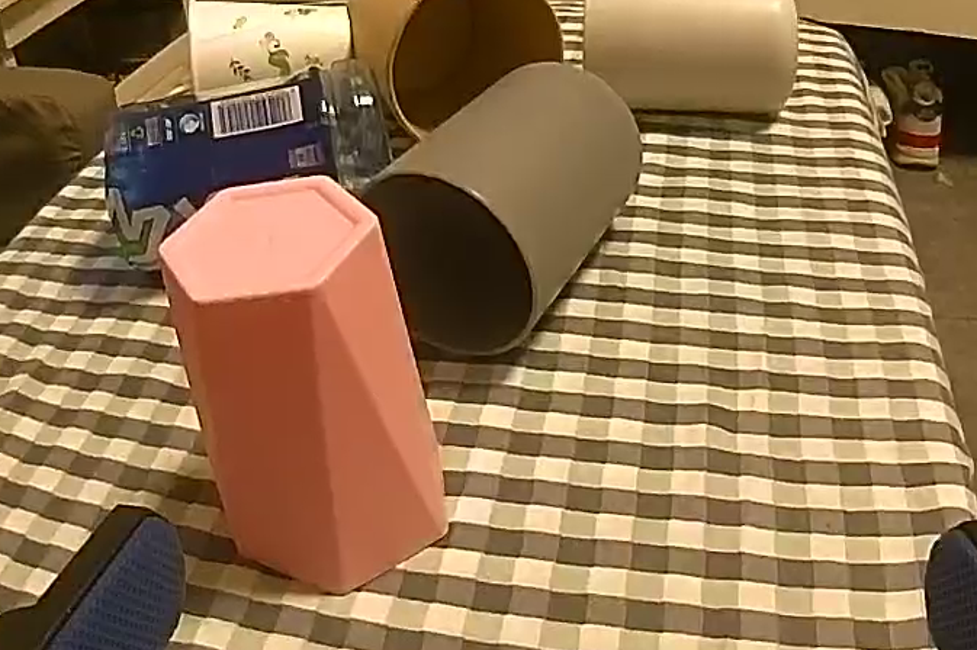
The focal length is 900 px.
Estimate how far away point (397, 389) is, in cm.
21.3
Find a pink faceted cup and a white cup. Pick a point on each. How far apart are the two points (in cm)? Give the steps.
Pink faceted cup: at (307, 379), depth ≈ 19.2 cm
White cup: at (688, 41), depth ≈ 40.7 cm
Gap in the image plane ≈ 17.3 cm
Depth gap = 40.7 − 19.2 = 21.5 cm
Straight-line distance = √(gap in the image plane² + depth gap²) = √(17.3² + 21.5²) = 27.6 cm
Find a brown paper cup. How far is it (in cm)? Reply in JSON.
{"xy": [456, 41], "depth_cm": 44.7}
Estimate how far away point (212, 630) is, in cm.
21.3
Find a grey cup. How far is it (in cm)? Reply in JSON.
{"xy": [507, 221], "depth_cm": 26.6}
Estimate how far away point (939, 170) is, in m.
1.408
